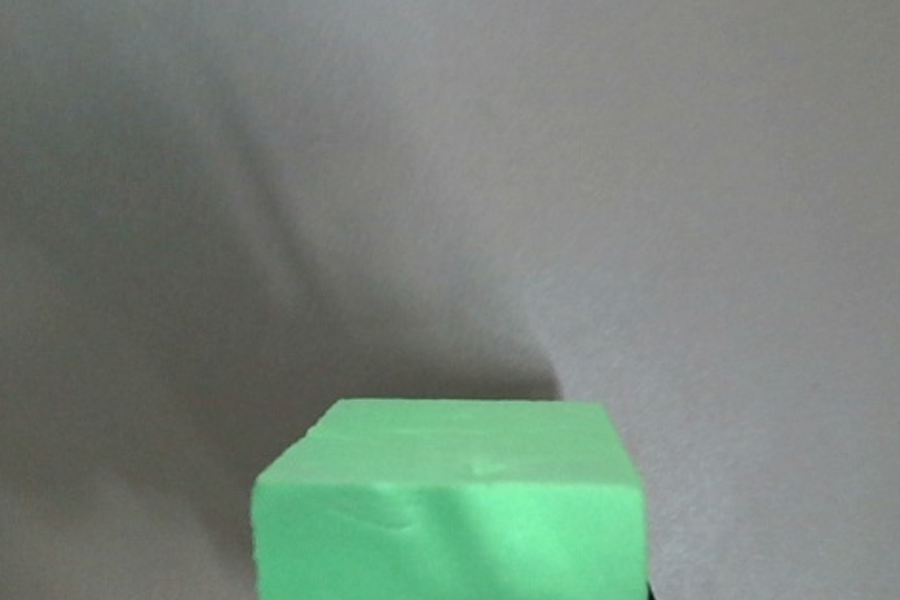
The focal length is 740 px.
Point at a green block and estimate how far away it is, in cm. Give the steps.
Pixel: (450, 547)
Endpoints: (258, 578), (646, 578)
Apparent size = 646 − 258 = 388 px
Actual size ≈ 5.6 cm
Depth = focal length × actual size ÷ apparent size = 740 × 5.6 ÷ 388 = 10.7 cm
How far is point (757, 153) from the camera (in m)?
0.19
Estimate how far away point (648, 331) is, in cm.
19.0
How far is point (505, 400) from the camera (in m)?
0.18
